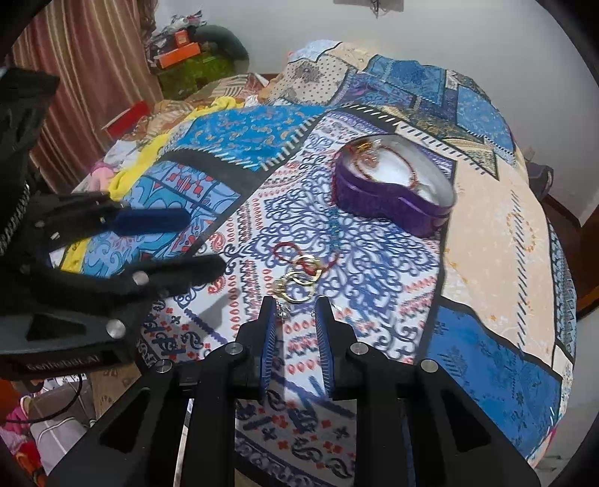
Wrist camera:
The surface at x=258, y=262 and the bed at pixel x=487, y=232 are 21.2 centimeters apart.
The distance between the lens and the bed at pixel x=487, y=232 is 16.3 centimeters.
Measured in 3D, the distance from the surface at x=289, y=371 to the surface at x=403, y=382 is 6.3 centimeters.
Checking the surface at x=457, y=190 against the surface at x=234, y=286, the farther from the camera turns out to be the surface at x=457, y=190.
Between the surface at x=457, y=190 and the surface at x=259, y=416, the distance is 25.7 centimeters.
